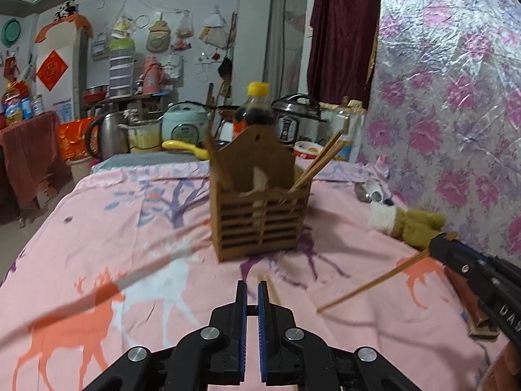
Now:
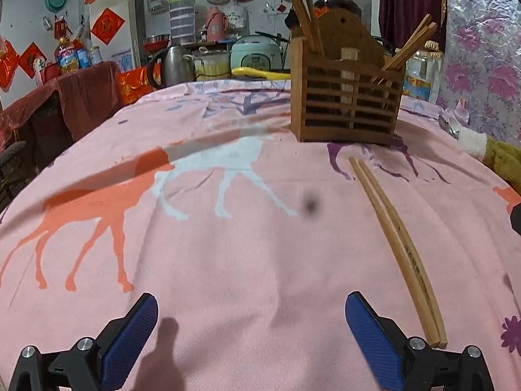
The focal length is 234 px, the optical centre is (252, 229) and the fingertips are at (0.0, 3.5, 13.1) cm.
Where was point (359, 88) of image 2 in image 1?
[266, 212]
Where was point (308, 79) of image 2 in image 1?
[222, 214]
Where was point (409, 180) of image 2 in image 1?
[308, 286]
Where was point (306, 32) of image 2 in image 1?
[219, 175]
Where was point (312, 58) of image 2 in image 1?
[224, 196]
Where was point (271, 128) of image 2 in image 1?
[195, 246]
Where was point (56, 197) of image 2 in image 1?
[38, 322]
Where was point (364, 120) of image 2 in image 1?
[272, 234]
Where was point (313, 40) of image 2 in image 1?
[224, 179]
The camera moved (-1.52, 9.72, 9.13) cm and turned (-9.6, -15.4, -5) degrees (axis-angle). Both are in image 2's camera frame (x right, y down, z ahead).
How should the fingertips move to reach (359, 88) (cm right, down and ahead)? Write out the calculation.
In image 1: (266, 212)
Lens distortion: too large to triangulate
Estimated depth ≈ 22.9 cm
Right of the camera ≈ 13.2 cm
Down from the camera ≈ -17.4 cm
Offset = (right, down, depth) − fingertips = (13.2, -17.4, 22.9) − (0.0, 3.5, 13.1) = (13.2, -20.9, 9.8) cm
If I closed now, would that point be between the fingertips? no
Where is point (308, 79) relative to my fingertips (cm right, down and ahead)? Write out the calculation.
In image 1: (222, 214)
Lens distortion: too large to triangulate
Estimated depth ≈ 22.3 cm
Right of the camera ≈ 6.4 cm
Down from the camera ≈ -17.1 cm
Offset = (right, down, depth) − fingertips = (6.4, -17.1, 22.3) − (0.0, 3.5, 13.1) = (6.4, -20.6, 9.2) cm
If I closed now, would that point be between the fingertips? no
